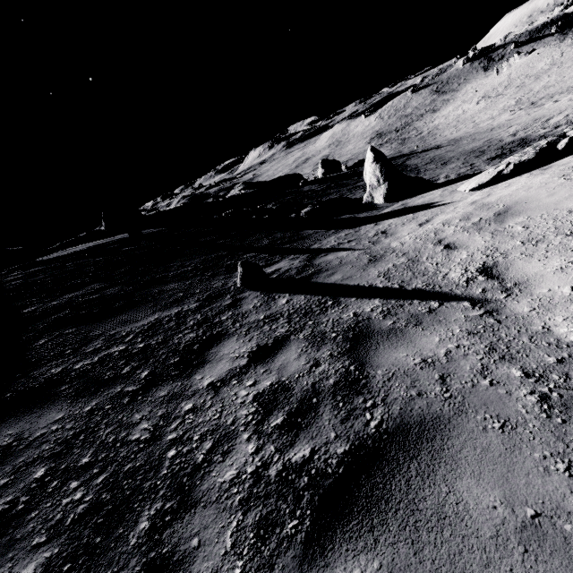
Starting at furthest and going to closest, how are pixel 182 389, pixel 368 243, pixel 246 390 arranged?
pixel 368 243 > pixel 182 389 > pixel 246 390

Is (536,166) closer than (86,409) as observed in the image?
No

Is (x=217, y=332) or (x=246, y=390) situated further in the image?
(x=217, y=332)

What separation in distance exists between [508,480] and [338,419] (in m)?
1.14

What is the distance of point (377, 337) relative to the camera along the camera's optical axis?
11.1 ft

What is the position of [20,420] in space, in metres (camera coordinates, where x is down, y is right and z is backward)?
(1.49, -2.96, -3.19)

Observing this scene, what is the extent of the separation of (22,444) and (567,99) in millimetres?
46482

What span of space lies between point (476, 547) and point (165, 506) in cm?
196

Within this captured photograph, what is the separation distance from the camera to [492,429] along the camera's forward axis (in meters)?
2.04

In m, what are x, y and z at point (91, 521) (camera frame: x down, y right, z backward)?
(1.69, -1.40, -2.06)

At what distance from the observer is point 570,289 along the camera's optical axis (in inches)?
125

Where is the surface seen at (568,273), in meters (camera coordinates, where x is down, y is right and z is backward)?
(-0.15, 3.34, -3.39)

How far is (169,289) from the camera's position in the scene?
6750 millimetres

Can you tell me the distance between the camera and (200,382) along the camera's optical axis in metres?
3.35

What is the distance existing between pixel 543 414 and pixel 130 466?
10.7ft

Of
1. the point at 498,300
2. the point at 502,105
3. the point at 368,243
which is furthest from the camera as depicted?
the point at 502,105

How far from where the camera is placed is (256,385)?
3.09 m

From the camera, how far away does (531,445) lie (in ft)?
6.16

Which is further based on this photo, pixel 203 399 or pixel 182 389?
pixel 182 389

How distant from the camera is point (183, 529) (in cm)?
189

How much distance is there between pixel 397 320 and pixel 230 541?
2.83 meters

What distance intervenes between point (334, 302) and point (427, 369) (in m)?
1.99

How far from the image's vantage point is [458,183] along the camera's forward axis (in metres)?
11.1
